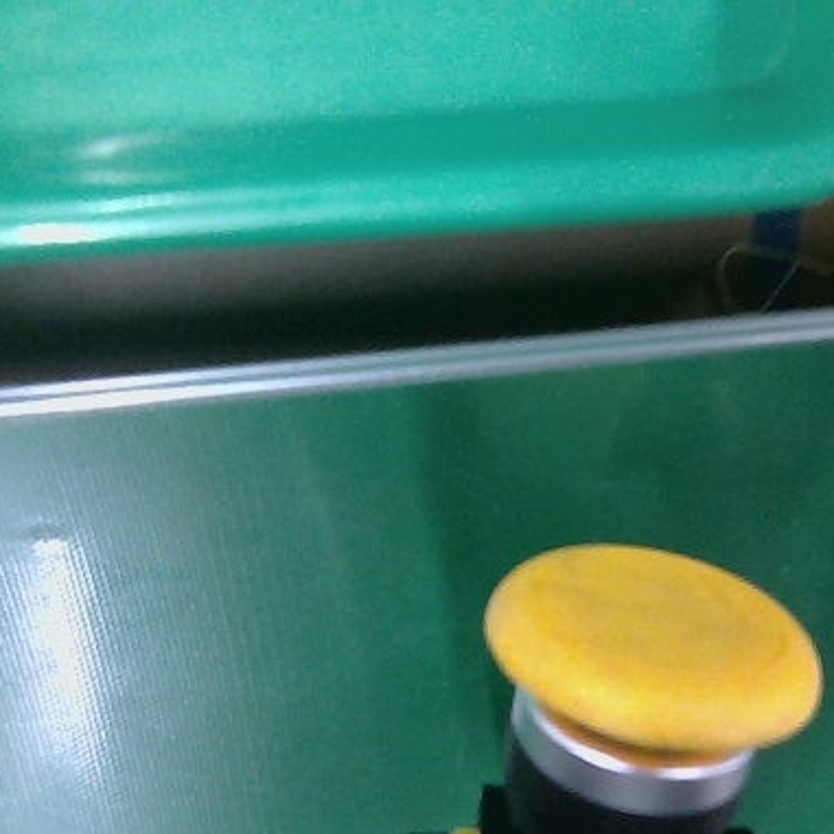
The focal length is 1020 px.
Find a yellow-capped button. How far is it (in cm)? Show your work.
Position in the image: (653, 651)
Edges: (490, 597), (814, 705)
Size in pixels = √((814 - 490)² + (705 - 597)²) = 342 px
Actual size ≈ 4.5 cm
Depth = focal length × actual size / size in pixels = 1020 × 4.5 / 342 = 13.4 cm
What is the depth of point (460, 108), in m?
0.20
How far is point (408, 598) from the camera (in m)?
0.17
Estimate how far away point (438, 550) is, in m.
0.16
